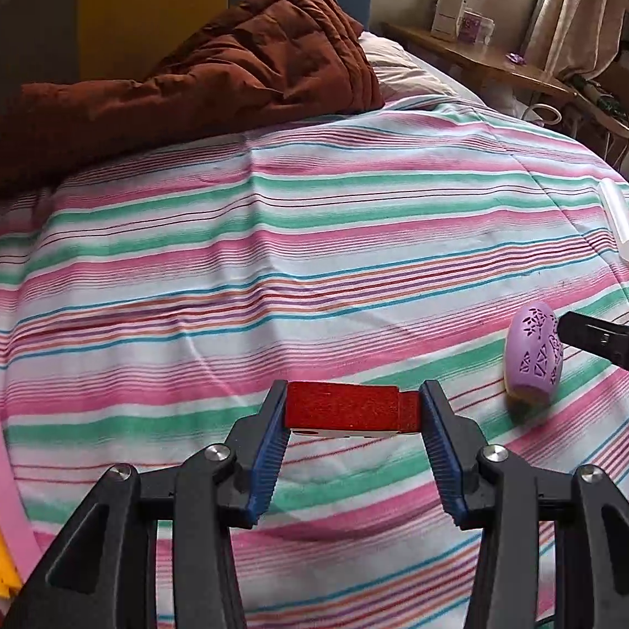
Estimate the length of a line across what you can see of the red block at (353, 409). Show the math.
Actual span: about 1.7 cm
Opposite edges: (352, 436), (354, 384)
Span in pixels = sqrt((354 - 352)^2 + (436 - 384)^2) = 52 px
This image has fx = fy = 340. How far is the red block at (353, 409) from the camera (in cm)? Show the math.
Depth = focal length * actual span / span in pixels = 340 * 1.7 / 52 = 11.1 cm
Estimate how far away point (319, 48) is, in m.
0.340
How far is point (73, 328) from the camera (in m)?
0.161
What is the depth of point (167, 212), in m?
0.233
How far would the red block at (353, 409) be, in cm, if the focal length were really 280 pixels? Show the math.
Depth = focal length * actual span / span in pixels = 280 * 1.7 / 52 = 9.2 cm
